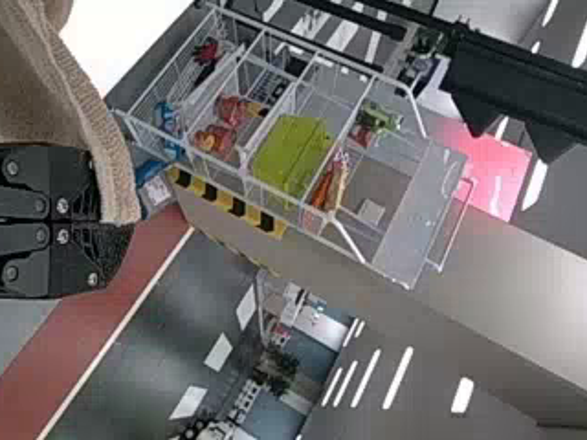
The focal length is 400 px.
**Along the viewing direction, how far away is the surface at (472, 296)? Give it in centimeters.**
208.7

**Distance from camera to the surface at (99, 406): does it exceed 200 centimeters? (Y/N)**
Y

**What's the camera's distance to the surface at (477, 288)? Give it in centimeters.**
210.1

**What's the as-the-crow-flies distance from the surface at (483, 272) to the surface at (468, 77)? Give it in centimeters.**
97.9

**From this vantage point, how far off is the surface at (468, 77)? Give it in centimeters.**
184.8

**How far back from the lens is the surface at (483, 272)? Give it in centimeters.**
213.5

